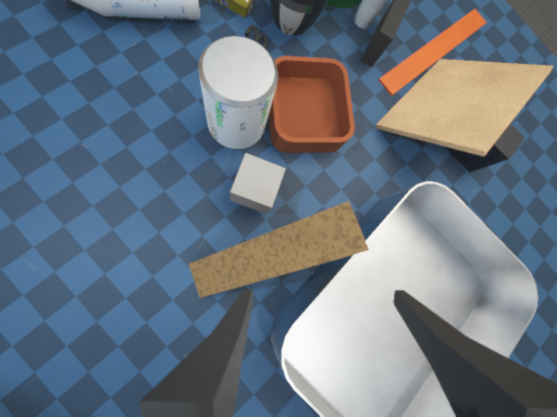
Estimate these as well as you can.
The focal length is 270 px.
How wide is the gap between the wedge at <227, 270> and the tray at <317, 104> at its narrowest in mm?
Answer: 94
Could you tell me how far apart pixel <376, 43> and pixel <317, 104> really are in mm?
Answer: 115
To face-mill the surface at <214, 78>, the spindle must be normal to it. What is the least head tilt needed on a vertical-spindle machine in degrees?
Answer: 0
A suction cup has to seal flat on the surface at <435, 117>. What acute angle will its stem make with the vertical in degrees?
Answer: 42
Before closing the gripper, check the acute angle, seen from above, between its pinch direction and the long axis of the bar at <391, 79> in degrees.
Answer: 40
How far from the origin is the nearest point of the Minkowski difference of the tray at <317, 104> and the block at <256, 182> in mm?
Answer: 39
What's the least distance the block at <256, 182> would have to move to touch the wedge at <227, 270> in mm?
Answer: 25
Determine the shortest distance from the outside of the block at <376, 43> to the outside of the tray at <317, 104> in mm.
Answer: 61
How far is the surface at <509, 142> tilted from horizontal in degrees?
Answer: 0
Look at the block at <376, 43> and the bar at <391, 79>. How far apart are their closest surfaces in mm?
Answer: 21
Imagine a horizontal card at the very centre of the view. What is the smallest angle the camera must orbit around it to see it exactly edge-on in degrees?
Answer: 76
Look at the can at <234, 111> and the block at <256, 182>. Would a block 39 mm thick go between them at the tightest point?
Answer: no
